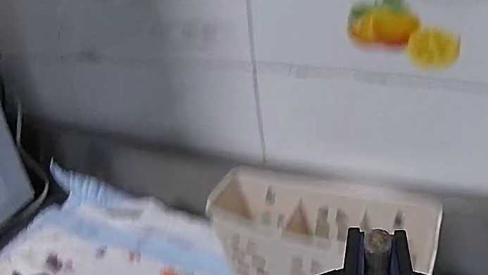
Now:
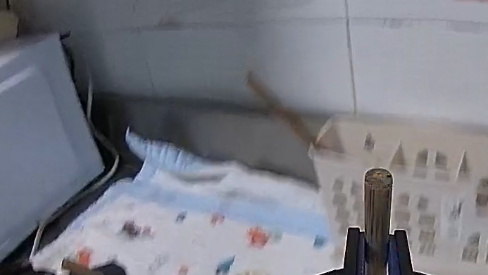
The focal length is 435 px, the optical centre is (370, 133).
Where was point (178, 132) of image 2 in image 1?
[102, 164]
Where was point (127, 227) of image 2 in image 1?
[51, 259]
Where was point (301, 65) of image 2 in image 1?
[211, 107]
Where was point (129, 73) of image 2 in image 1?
[56, 101]
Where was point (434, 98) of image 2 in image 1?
[343, 148]
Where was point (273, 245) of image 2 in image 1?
out of view
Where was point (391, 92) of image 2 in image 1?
[299, 140]
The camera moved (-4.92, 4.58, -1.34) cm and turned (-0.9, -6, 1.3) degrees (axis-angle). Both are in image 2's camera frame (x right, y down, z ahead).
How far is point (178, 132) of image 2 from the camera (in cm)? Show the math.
In image 1: (102, 164)
Lens distortion: too large to triangulate
Depth: about 58.6 cm
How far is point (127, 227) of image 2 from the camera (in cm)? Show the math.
In image 1: (51, 259)
Lens distortion: too large to triangulate
Depth: about 50.4 cm
